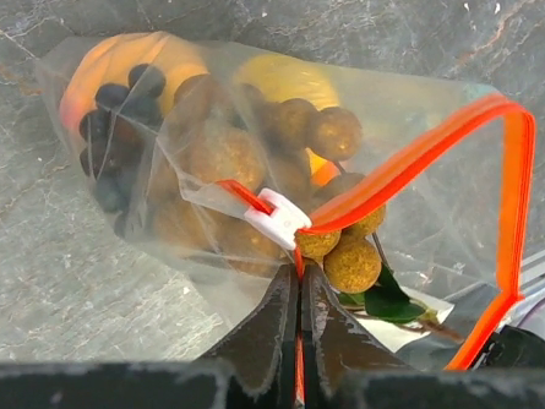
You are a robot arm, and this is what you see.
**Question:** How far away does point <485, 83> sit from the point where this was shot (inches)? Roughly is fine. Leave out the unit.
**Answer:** 20

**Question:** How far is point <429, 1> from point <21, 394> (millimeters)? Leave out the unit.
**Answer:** 483

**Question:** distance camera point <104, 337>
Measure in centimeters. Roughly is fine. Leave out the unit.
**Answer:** 38

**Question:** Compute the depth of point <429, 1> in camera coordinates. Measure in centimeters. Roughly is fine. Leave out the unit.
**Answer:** 44

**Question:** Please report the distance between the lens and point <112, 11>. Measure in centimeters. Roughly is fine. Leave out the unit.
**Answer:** 32

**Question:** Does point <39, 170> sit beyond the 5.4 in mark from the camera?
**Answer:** yes

